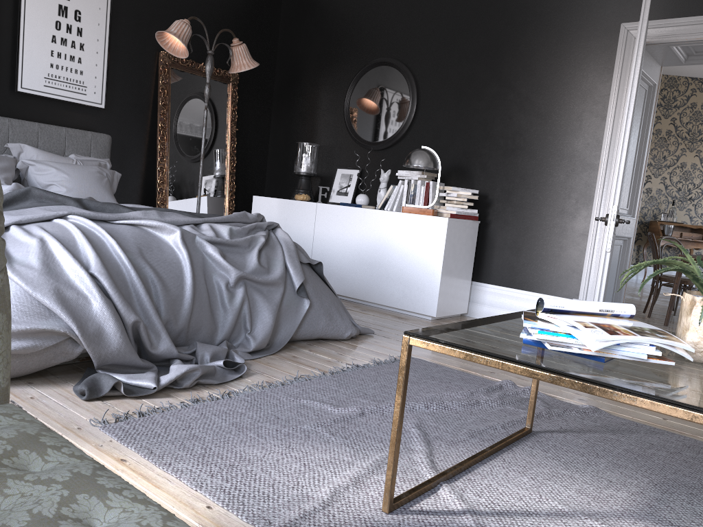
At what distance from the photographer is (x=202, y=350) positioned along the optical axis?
3107mm

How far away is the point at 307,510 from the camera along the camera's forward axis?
1785mm

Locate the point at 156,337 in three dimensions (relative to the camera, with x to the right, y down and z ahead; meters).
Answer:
(-0.93, 0.30, 2.92)

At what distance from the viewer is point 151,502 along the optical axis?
37.4 inches

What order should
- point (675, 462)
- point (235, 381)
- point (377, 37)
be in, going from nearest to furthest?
point (675, 462)
point (235, 381)
point (377, 37)

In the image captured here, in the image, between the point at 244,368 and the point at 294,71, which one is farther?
the point at 294,71

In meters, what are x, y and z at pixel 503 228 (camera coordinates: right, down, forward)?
(1.35, -0.42, 5.42)

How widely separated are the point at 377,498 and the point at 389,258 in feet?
11.8

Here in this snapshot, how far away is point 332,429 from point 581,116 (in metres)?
3.72

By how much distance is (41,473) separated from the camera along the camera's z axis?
0.95 meters

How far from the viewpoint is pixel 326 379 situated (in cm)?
313

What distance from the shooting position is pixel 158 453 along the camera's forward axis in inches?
81.5

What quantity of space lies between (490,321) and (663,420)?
159 centimetres

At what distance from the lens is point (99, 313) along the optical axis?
2.73m

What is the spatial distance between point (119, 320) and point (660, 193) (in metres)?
11.3

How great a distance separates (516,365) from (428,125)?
465 cm

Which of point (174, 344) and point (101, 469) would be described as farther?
point (174, 344)

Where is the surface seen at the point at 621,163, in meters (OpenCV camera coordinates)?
(1.70, -0.70, 3.83)

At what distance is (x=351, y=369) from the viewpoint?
3.39m

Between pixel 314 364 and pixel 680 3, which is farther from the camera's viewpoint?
pixel 680 3

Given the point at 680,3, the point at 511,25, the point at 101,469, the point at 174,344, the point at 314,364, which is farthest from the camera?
the point at 511,25

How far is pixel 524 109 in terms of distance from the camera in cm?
527

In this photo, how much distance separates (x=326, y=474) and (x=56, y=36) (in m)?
4.78
